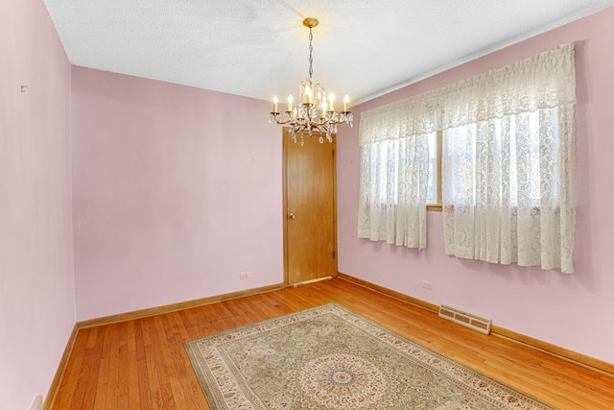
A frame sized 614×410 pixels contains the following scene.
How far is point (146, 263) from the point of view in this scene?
10.7ft

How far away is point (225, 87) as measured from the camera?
359 cm

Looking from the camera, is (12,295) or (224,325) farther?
(224,325)

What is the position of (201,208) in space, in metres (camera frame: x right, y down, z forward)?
(-1.29, 0.05, 3.60)

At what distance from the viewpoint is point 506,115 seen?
2576 mm

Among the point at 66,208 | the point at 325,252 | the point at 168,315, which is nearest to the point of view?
the point at 66,208

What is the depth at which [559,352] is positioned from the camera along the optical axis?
7.68 feet

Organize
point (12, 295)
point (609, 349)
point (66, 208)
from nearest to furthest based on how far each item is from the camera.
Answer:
point (12, 295), point (609, 349), point (66, 208)

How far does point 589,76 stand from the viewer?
2193 millimetres

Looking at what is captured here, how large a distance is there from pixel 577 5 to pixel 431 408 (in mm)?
2937

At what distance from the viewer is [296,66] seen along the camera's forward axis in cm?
304

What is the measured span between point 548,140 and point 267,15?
2.40 meters

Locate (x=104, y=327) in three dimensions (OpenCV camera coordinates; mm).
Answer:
(-2069, 1252, 2979)

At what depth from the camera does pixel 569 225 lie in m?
2.23

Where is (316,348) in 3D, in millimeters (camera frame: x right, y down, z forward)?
(79, 1240, 2533)

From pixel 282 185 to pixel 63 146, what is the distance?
8.03 feet

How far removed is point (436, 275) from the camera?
3.27 metres

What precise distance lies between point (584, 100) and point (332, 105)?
192 centimetres

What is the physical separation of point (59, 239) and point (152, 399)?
1.49 metres

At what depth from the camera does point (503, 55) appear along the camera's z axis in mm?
2656

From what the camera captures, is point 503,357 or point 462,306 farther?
point 462,306

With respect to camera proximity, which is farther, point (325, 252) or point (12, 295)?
point (325, 252)

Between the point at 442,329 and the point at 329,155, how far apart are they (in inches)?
113
